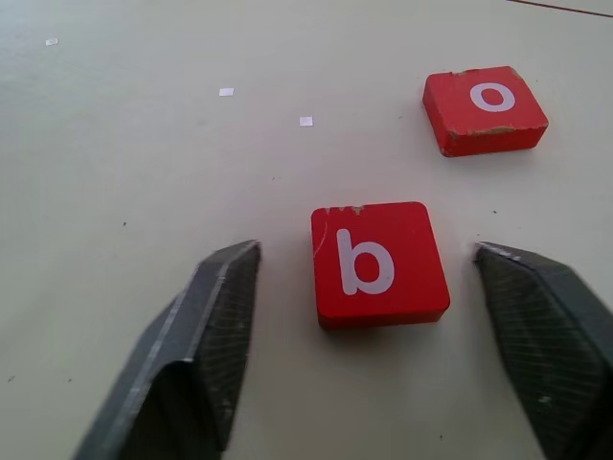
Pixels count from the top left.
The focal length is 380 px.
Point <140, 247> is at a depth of 10.8 cm.
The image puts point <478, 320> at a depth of 9.1 cm.
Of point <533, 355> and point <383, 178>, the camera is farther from point <383, 178>.
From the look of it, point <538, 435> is 7.0 cm from the camera.
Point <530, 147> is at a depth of 11.6 cm.
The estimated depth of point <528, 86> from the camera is 13.1 cm.
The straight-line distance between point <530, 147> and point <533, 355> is 7.3 cm.
